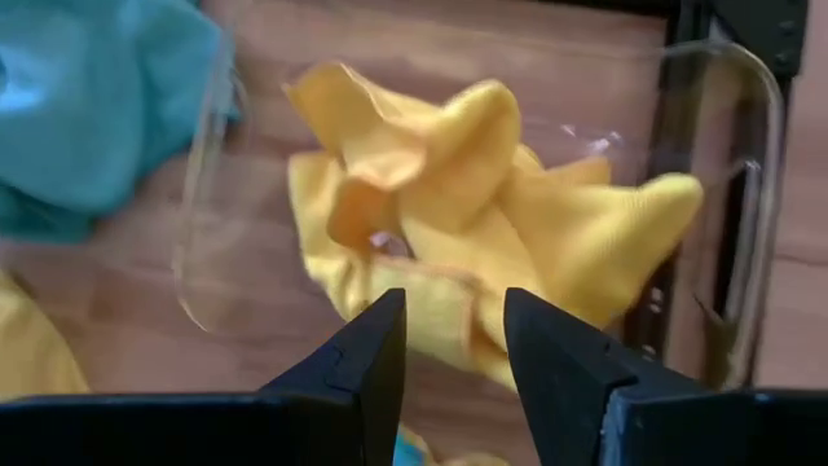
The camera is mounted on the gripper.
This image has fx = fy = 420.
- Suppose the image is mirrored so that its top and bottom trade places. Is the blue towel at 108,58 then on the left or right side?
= left
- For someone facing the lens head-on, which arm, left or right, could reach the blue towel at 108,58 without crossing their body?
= right
